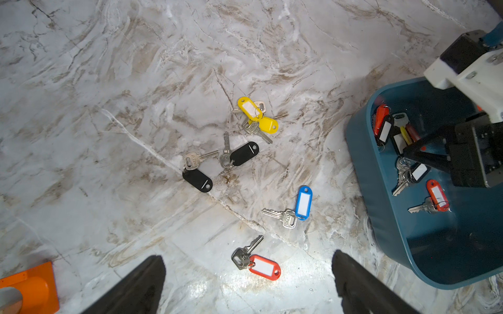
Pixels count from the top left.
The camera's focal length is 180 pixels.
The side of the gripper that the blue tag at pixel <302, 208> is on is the right.
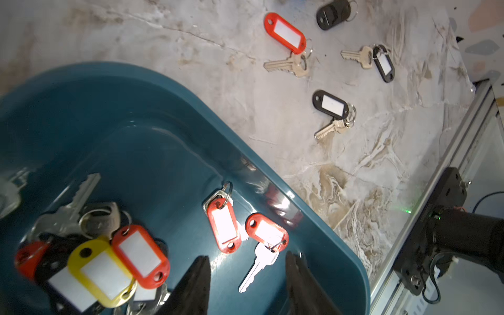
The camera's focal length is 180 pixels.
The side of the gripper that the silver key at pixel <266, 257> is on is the right.
